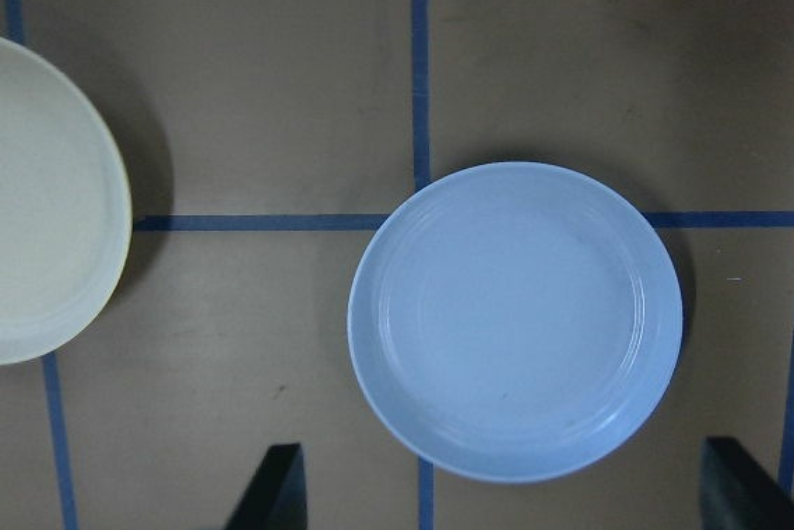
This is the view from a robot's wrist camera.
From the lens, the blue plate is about 16.1 inches away.
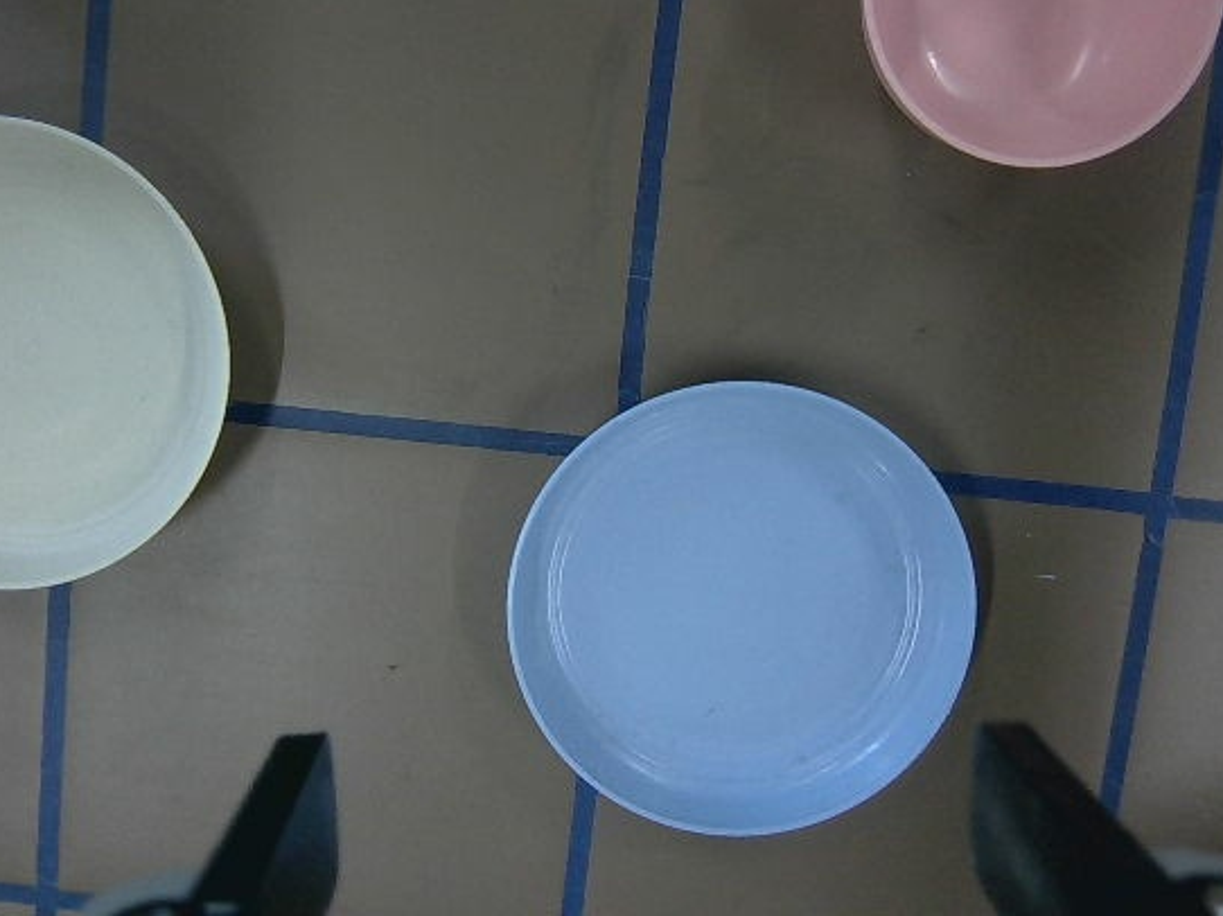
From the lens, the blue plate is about 18.4 inches away.
